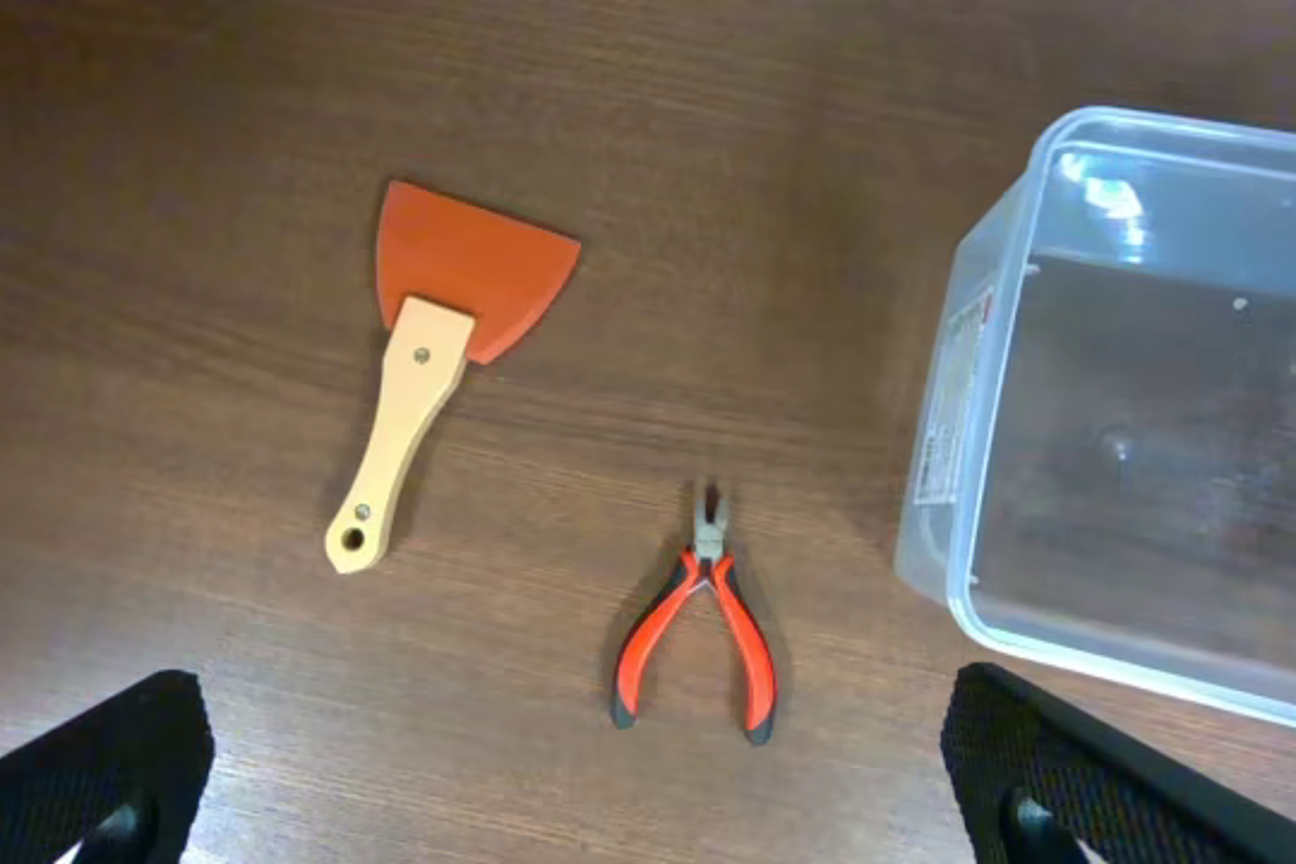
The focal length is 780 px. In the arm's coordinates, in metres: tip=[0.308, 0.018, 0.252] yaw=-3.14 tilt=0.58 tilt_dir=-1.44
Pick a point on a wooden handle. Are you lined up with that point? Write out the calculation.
Wooden handle: at (428, 339)
Going straight down, the gripper lands at: (628, 573)
Gap right in the image ≈ -0.092 m
Gap up in the image ≈ 0.105 m
Image right, in the arm's axes = (cos(yaw), sin(yaw)) = (cos(-3.14), sin(-3.14)) = (-1.000, -0.002)
Image up, in the arm's axes = (-sin(yaw), cos(yaw)) = (0.002, -1.000)
Move = gap right × image right + gap up × image up = -0.092 × (-1.000, -0.002) + 0.105 × (0.002, -1.000) = (0.092, -0.105) m
New position = tip + move = (0.308, 0.018) + (0.092, -0.105) = (0.400, -0.087) m
Distance to move = √(0.092² + (-0.105)²) = 0.140 m
Lined up (within 0.02 m)? 0.140 ≥ 0.02, so no
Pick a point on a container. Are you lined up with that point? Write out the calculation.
Container: at (1126, 512)
Going straight down, the gripper lands at: (628, 573)
Gap right in the image ≈ 0.220 m
Gap up in the image ≈ 0.030 m
Image right, in the arm's axes = (cos(yaw), sin(yaw)) = (cos(-3.14), sin(-3.14)) = (-1.000, -0.002)
Image up, in the arm's axes = (-sin(yaw), cos(yaw)) = (0.002, -1.000)
Move = gap right × image right + gap up × image up = 0.220 × (-1.000, -0.002) + 0.030 × (0.002, -1.000) = (-0.220, -0.030) m
New position = tip + move = (0.308, 0.018) + (-0.220, -0.030) = (0.088, -0.012) m
Distance to move = √((-0.220)² + (-0.030)²) = 0.222 m
Lined up (within 0.02 m)? 0.222 ≥ 0.02, so no
